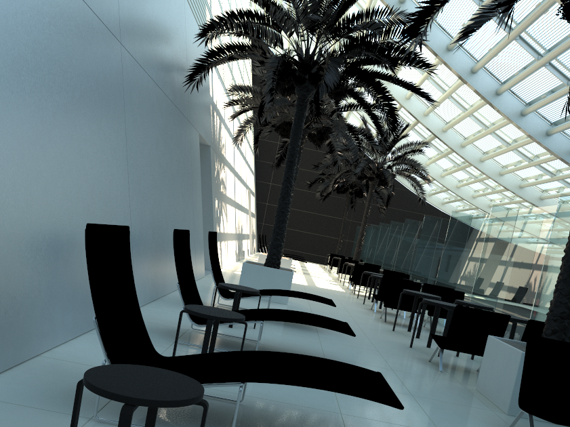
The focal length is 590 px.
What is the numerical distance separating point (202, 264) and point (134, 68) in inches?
241

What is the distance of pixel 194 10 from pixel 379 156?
11.9m

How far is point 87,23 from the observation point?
643 cm

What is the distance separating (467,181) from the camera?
28.6 metres

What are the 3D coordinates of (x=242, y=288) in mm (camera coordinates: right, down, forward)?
(-558, 991, 7797)

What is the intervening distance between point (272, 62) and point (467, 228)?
6332mm

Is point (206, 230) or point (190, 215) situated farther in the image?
point (206, 230)

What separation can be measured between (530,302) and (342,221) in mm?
23748

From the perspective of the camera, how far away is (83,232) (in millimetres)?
5823

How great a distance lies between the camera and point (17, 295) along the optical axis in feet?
14.2

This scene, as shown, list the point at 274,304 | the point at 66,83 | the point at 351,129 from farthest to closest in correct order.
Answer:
the point at 351,129
the point at 274,304
the point at 66,83

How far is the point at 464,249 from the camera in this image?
14.1 metres

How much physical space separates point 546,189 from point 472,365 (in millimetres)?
17517

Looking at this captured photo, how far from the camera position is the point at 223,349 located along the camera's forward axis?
6.13 m

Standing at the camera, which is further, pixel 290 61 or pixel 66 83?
pixel 290 61

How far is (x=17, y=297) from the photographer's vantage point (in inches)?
170

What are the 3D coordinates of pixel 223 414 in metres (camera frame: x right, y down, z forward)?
(-0.43, 1.39, 3.97)

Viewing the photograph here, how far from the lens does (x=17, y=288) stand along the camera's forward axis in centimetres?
433

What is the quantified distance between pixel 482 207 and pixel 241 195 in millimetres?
12544

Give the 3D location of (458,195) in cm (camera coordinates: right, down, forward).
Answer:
(869, -87, 3000)

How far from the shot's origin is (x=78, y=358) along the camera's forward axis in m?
4.72

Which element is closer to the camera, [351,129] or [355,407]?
[355,407]

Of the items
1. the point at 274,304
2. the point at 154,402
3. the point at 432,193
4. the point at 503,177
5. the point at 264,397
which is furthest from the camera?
the point at 432,193
